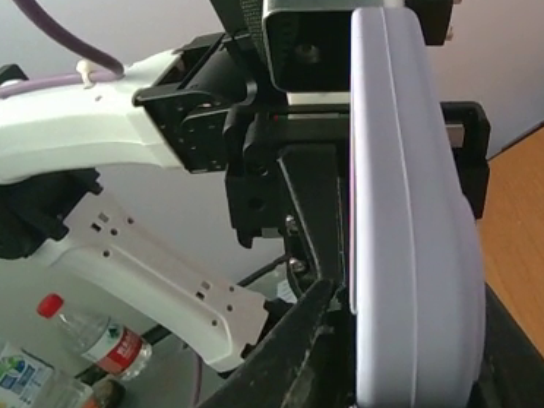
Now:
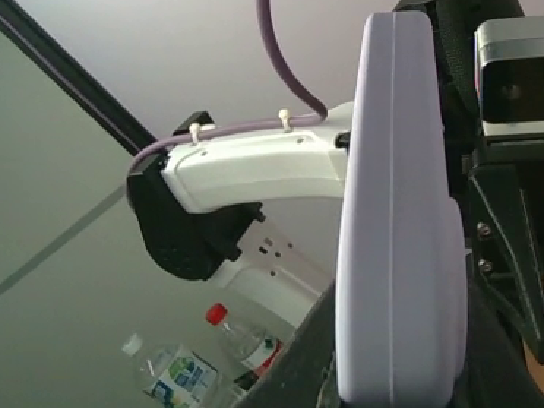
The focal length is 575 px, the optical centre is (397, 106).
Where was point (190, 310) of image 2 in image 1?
[17, 304]
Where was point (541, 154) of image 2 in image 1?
hidden
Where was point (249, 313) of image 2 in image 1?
[88, 300]
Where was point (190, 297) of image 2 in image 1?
[17, 290]
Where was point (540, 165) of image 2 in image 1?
hidden
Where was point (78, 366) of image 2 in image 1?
out of view
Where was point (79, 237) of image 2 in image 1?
out of view
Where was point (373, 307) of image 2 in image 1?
moved
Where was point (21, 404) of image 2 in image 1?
out of view
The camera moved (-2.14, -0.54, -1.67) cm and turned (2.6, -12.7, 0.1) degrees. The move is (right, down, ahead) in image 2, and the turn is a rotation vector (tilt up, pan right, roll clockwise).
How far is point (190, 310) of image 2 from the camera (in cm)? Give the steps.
Match in image 1: (17, 304)
Lens distortion: too large to triangulate
Depth by eye ~ 108.0 cm
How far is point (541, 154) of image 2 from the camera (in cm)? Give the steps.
Match in image 1: hidden, so can't triangulate
Depth by eye ~ 25.5 cm
